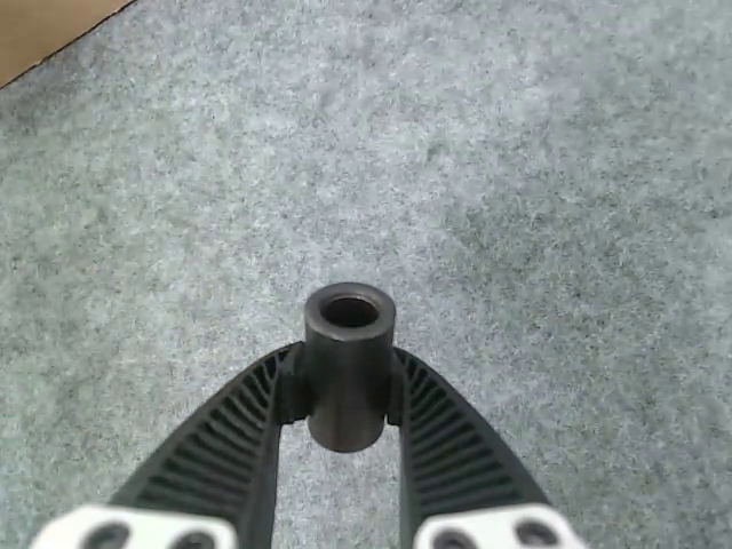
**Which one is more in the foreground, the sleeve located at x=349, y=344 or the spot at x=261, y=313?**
The sleeve located at x=349, y=344.

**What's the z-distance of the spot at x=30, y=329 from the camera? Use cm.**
Roughly 25 cm.

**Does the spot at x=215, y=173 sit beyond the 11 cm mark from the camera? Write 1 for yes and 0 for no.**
1

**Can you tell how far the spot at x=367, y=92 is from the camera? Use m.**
Roughly 0.23 m.

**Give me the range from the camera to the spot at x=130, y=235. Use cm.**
Roughly 24 cm.

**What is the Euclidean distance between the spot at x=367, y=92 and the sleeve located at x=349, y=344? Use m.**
Roughly 0.16 m.

